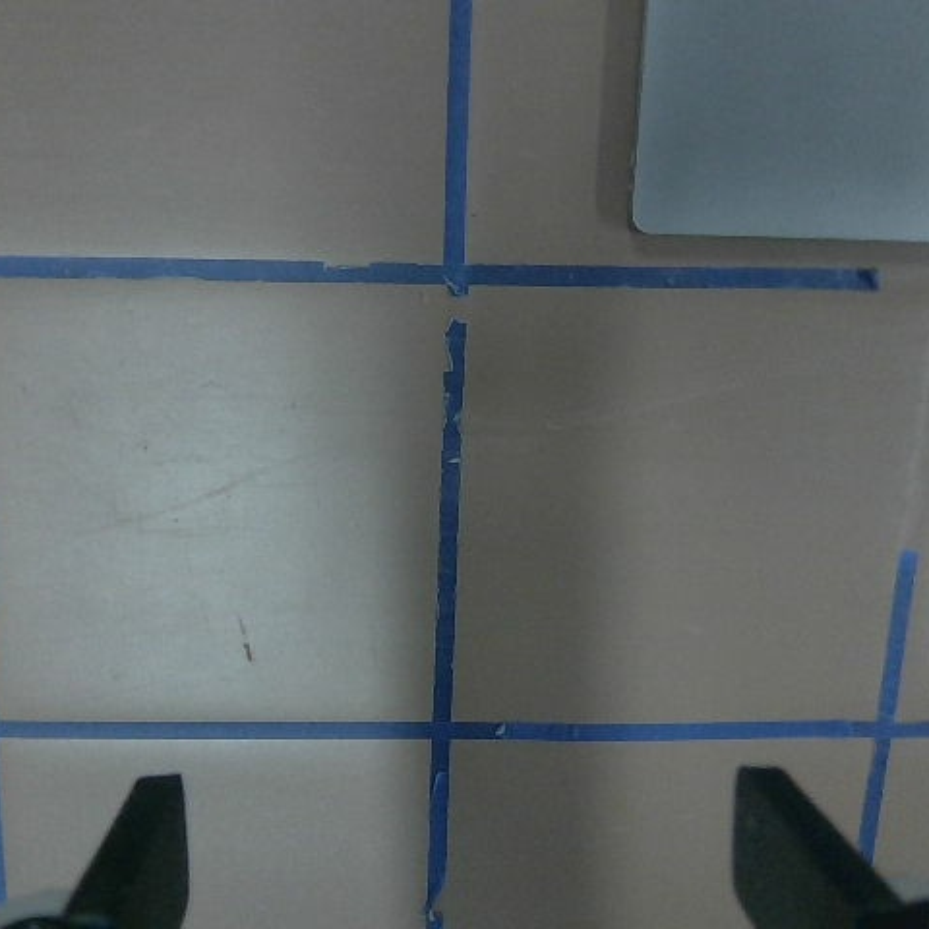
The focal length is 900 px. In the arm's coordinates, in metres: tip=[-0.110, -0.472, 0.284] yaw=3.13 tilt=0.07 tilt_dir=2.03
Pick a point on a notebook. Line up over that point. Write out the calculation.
Notebook: at (815, 117)
Going straight down, the gripper lands at: (394, 479)
Error right in the image ≈ 0.198 m
Error up in the image ≈ 0.169 m
Image right, in the arm's axes = (cos(yaw), sin(yaw)) = (cos(3.13), sin(3.13)) = (-1.000, 0.012)
Image up, in the arm's axes = (-sin(yaw), cos(yaw)) = (-0.012, -1.000)
Move = error right · image right + error up · image up = 0.198 · (-1.000, 0.012) + 0.169 · (-0.012, -1.000) = (-0.200, -0.167) m
Target = tip + move = (-0.110, -0.472) + (-0.200, -0.167) = (-0.310, -0.639) m
Length of the move = √((-0.200)² + (-0.167)²) = 0.261 m
Lined up to begin with (within 0.02 m)? 0.261 ≥ 0.02, so no
